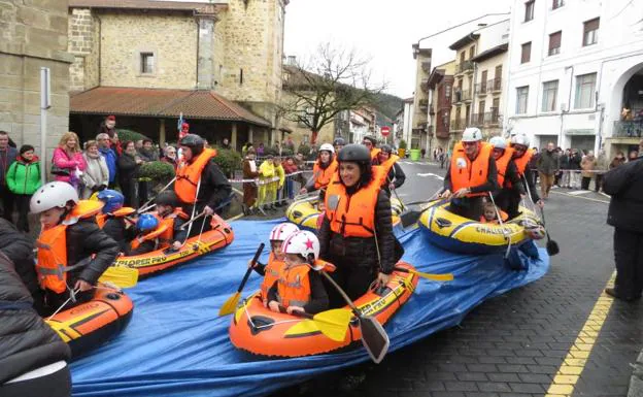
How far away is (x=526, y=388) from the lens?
438 centimetres

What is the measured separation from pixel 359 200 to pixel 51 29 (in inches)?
362

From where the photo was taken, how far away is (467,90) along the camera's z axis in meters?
48.0

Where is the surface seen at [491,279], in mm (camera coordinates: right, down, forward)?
(2319, 1114, 6875)

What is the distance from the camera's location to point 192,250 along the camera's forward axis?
23.3ft

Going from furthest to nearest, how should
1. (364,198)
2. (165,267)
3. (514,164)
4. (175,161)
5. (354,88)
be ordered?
(354,88) > (175,161) > (514,164) > (165,267) > (364,198)

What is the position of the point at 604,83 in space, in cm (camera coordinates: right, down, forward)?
(1545, -630, 2745)

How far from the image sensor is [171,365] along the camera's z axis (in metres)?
4.01

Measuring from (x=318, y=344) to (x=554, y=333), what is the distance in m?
3.06

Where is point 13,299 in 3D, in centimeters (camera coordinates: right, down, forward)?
(-162, 53, 265)

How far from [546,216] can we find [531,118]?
2252 cm

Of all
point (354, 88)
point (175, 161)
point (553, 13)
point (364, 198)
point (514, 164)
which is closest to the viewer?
point (364, 198)

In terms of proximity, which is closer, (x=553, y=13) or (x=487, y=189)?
(x=487, y=189)

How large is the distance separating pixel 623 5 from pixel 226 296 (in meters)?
29.1

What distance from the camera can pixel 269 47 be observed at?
33219 mm

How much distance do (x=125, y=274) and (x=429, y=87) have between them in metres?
63.6

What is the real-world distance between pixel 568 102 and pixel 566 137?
2.10m

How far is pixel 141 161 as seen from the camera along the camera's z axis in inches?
458

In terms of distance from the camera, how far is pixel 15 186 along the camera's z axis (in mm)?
8422

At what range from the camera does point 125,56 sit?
31469 mm

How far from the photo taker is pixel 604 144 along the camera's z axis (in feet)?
89.1

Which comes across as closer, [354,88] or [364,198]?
[364,198]

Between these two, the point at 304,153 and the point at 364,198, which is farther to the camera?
the point at 304,153
